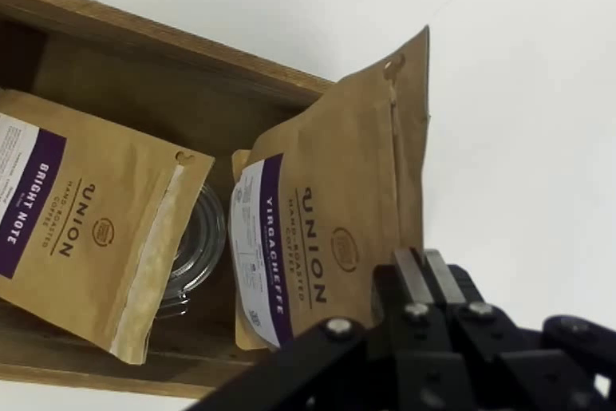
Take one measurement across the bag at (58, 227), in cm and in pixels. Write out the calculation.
True size ~ 12.5 cm
Endpoints: (30, 311), (97, 118)
Apparent size = sqrt((97 - 30)**2 + (311 - 118)**2) = 204 px
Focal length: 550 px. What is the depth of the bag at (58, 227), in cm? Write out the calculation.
Depth = focal length * true size / apparent size = 550 * 12.5 / 204 = 33.7 cm
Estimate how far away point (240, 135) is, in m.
0.474
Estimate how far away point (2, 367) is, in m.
0.310
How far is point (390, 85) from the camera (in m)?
0.164
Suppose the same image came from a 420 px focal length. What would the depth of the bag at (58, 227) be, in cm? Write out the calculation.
Depth = focal length * true size / apparent size = 420 * 12.5 / 204 = 25.7 cm
